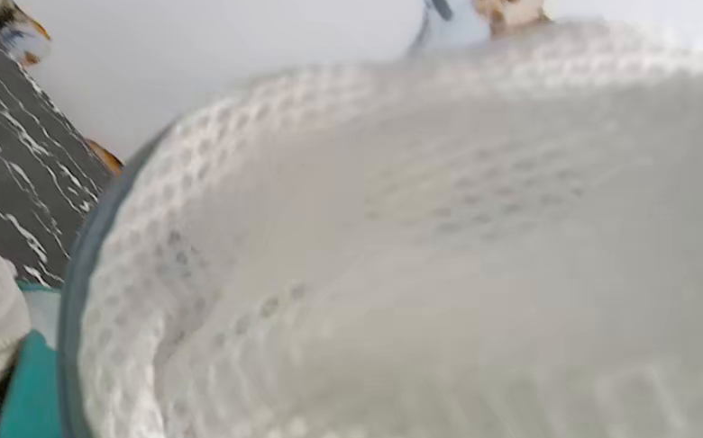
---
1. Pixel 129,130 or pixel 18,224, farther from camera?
Pixel 129,130 is further.
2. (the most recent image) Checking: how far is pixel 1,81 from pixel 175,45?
They're about 20.9 centimeters apart.
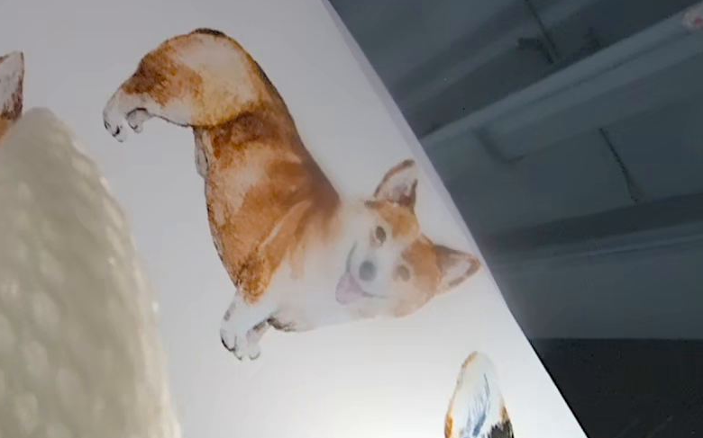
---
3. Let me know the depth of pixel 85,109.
The depth is 60.2 centimeters.
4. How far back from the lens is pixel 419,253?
About 75.9 centimeters from the camera.
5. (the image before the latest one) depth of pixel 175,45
Roughly 70.5 centimeters from the viewpoint.
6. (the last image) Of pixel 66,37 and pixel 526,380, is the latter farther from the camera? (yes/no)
yes
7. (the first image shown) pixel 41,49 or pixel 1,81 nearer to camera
Pixel 1,81 is nearer.
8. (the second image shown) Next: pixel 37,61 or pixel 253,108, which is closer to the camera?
Pixel 37,61 is closer to the camera.
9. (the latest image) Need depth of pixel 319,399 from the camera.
Roughly 66.4 centimeters.
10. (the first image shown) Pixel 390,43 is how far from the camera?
Around 68.4 centimeters.
